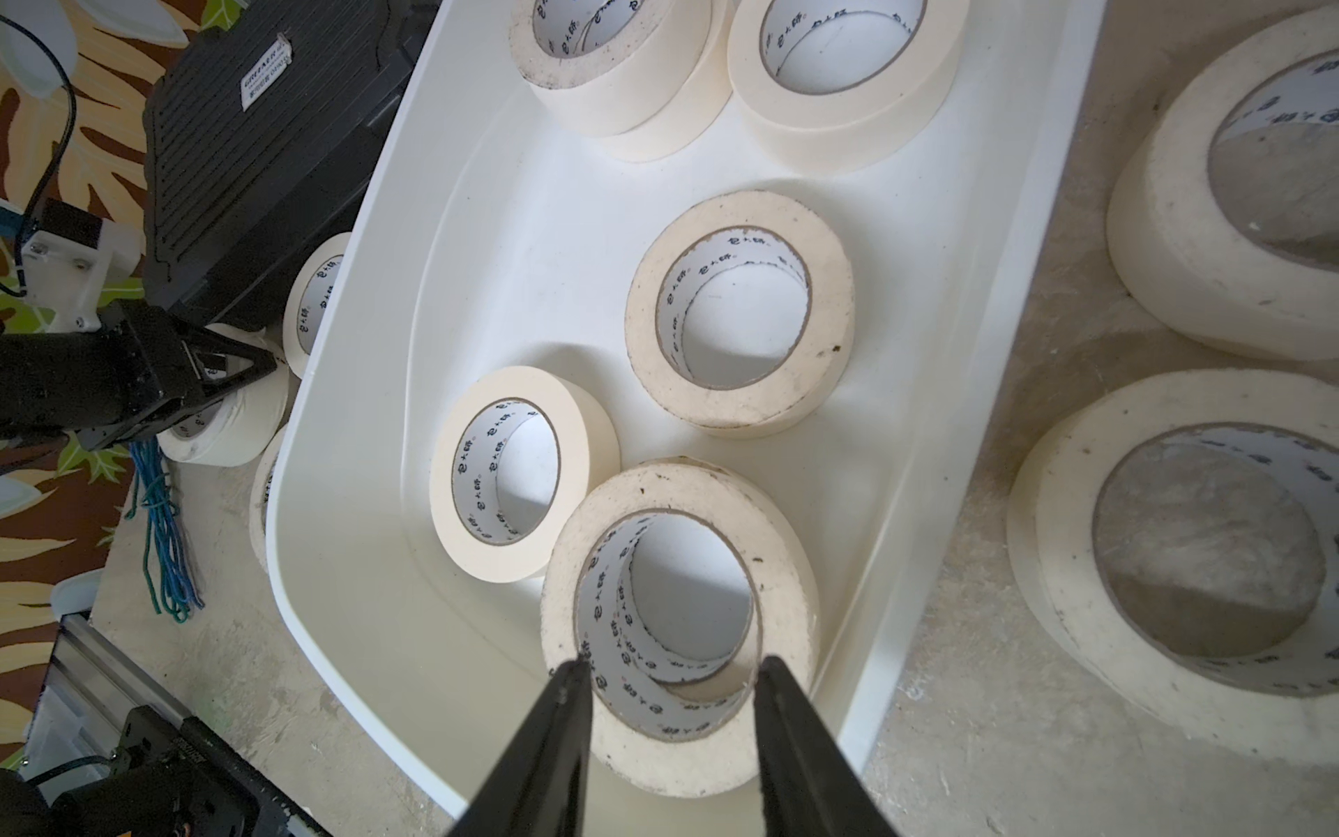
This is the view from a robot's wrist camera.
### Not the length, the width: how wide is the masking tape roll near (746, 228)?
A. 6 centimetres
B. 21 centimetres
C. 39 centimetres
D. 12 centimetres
D

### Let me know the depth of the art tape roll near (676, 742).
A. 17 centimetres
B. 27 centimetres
A

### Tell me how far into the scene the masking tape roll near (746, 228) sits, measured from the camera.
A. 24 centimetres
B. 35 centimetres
A

